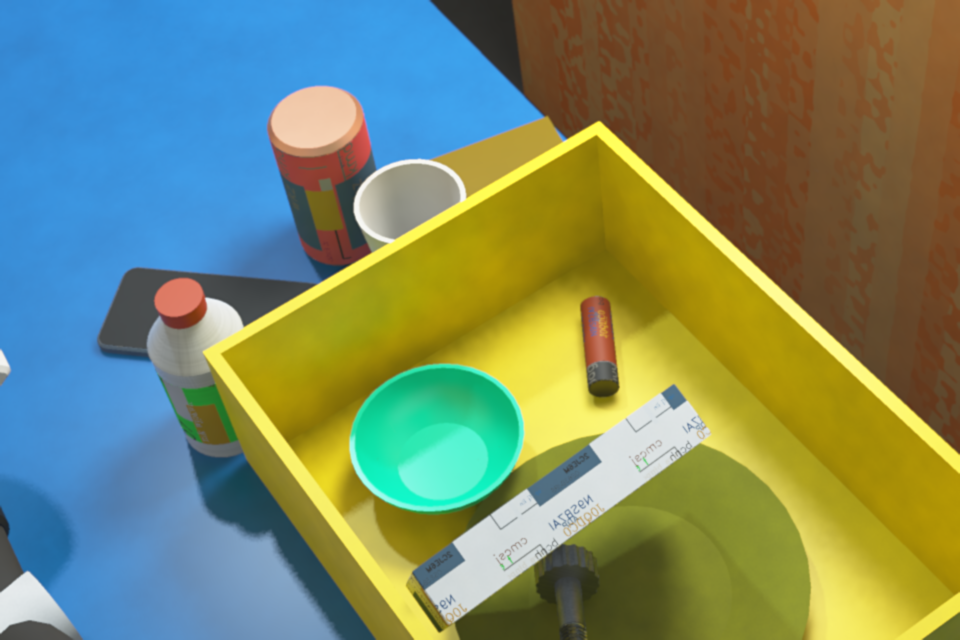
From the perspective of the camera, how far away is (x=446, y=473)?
3.531 feet

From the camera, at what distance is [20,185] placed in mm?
1294

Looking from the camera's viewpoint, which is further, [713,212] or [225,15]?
[713,212]

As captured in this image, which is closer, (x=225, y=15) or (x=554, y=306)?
(x=554, y=306)

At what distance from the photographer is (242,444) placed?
1.090 m

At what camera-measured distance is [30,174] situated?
130.1 cm

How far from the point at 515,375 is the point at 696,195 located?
2.518 ft

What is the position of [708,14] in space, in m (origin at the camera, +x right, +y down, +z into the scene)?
(0.219, -0.293, 1.608)

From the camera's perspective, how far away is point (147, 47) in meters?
1.375

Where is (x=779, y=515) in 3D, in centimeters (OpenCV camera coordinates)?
(18.2, 11.9, 101.7)

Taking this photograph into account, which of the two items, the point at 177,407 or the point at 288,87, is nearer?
the point at 177,407

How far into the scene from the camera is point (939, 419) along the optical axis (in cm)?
161.2

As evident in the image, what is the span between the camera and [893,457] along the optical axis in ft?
3.175

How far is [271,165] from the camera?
1277mm

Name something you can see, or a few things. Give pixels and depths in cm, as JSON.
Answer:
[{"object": "bowl", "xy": [437, 438], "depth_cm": 109.4}, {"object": "box", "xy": [555, 508], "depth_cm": 90.6}]

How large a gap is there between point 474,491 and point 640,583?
0.400 feet

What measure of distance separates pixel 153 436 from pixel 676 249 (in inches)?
14.69

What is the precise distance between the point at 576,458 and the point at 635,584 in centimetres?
14.0
